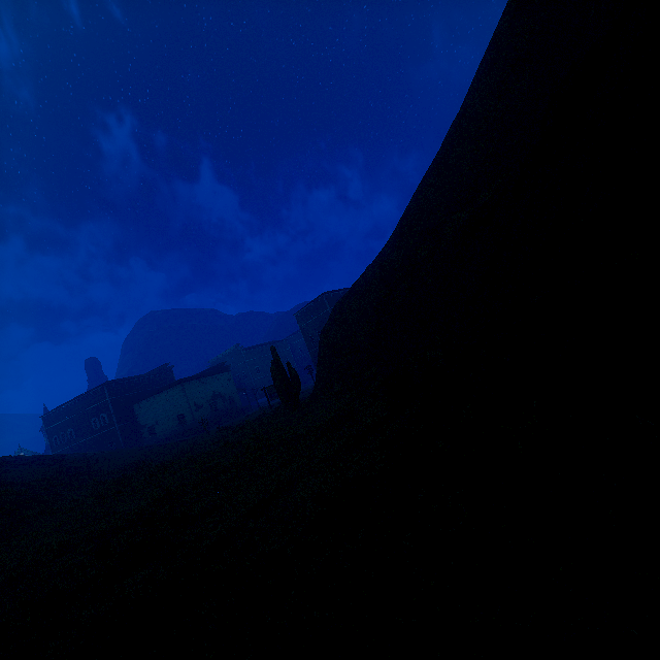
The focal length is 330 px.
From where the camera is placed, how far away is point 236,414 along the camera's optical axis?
46.4 meters

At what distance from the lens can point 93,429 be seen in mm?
47781

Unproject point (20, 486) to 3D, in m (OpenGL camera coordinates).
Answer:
(-17.61, -8.88, -18.75)

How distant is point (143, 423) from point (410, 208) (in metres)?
46.9

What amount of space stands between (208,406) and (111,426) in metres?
13.8

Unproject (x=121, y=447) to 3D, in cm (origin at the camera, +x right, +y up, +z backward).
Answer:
(-2897, -1624, -4578)

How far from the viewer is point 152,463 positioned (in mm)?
24000

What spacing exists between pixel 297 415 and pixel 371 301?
6.88 meters

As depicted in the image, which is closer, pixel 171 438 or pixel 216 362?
pixel 171 438

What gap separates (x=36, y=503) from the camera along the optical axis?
14.4 metres

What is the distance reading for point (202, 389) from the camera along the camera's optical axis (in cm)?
4684

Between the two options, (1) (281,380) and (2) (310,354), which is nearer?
(1) (281,380)

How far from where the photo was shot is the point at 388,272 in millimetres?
16953

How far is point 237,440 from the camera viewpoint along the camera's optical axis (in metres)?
16.1

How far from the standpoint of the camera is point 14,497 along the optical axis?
575 inches

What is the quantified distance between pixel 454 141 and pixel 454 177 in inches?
67.3

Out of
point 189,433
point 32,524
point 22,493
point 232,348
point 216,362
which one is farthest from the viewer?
point 216,362

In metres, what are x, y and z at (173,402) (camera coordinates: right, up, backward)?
(-21.17, -9.85, -44.72)

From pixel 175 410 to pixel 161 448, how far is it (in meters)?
13.2

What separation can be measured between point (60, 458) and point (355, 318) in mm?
30966

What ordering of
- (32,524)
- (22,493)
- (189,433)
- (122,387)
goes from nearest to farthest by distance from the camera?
(32,524) < (22,493) < (189,433) < (122,387)

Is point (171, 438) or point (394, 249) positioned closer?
point (394, 249)

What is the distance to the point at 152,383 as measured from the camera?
5334 cm
